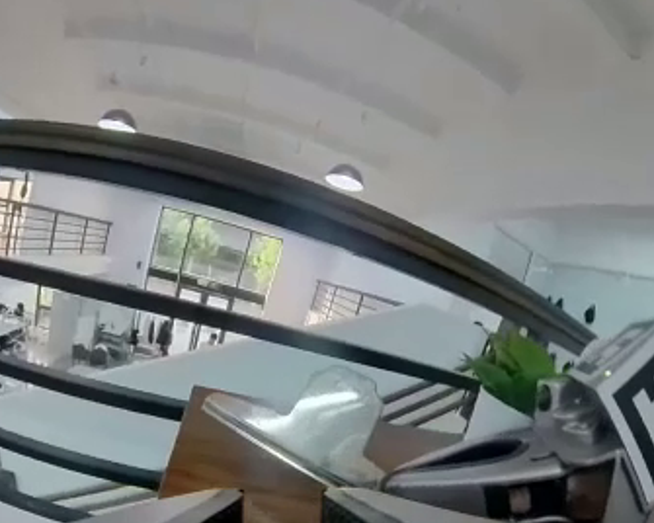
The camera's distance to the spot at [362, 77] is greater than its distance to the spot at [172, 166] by 11.2 ft.
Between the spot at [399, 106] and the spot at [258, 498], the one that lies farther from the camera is the spot at [399, 106].
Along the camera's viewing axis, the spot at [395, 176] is 18.5 ft out.
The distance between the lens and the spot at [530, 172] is 9.4 ft.
